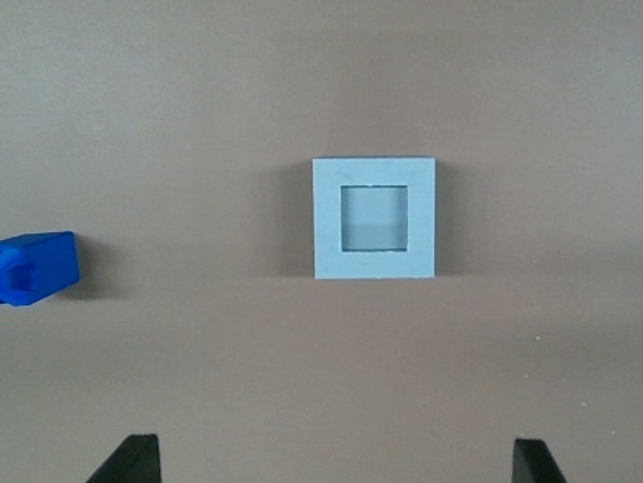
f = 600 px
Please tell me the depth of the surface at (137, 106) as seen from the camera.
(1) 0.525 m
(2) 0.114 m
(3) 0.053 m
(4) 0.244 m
1
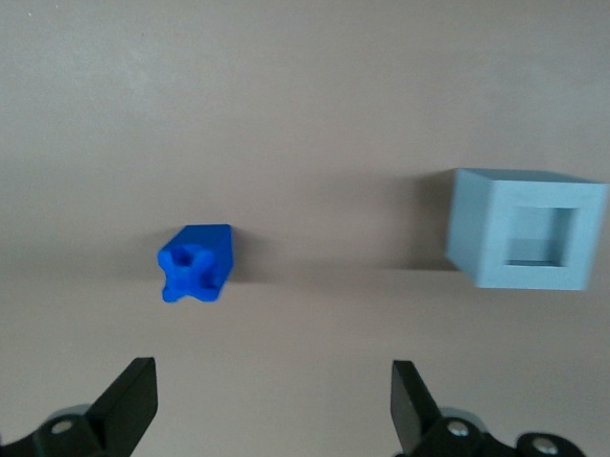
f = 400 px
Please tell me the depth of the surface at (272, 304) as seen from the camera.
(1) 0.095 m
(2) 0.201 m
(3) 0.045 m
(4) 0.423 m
4
